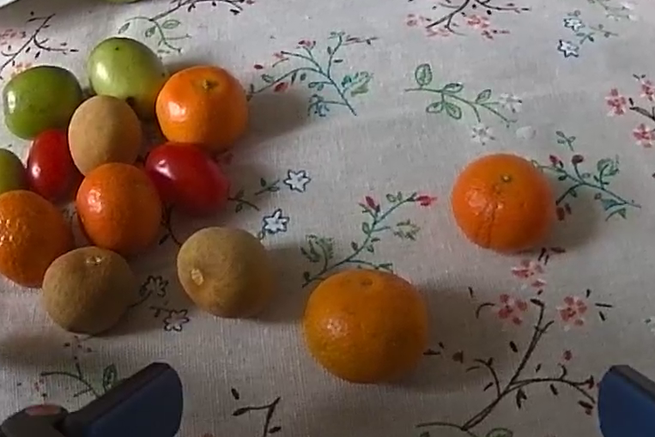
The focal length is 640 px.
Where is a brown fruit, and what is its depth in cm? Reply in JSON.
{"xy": [105, 124], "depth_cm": 20.8}
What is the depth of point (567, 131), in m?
0.248
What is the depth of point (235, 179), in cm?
22.5
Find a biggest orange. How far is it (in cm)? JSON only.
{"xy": [362, 318], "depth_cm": 17.1}
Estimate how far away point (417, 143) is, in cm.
23.9
